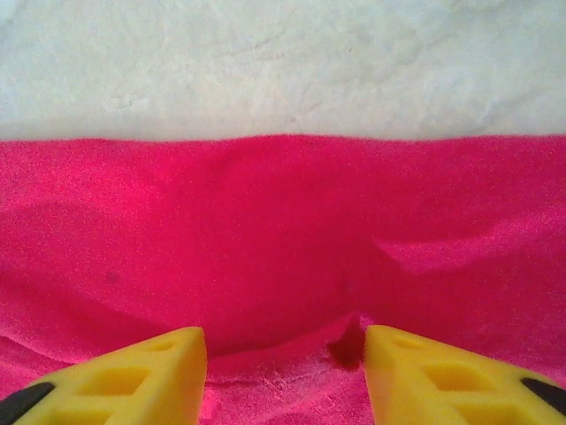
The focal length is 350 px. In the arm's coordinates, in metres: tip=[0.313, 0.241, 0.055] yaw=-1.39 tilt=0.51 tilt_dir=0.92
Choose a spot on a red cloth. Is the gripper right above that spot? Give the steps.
Red cloth: pixel (278, 243)
Spot straight below the gripper: (313, 308)
Gap right in the picture ≈ -0.013 m
Gap up in the picture ≈ 0.022 m
Picture right, in the arm's axes = (cos(yaw), sin(yaw)) = (cos(-1.39), sin(-1.39)) = (0.180, -0.984)
Picture up, in the arm's axes = (-sin(yaw), cos(yaw)) = (0.984, 0.180)
Move = gap right * picture right + gap up * picture up = -0.013 * (0.180, -0.984) + 0.022 * (0.984, 0.180) = (0.019, 0.017) m
Target = tip + move = (0.313, 0.241) + (0.019, 0.017) = (0.332, 0.258) m
Distance to move = sqrt(0.019^2 + 0.017^2) = 0.025 m
Lined up (within 0.02 m)? 0.025 >= 0.02, so no
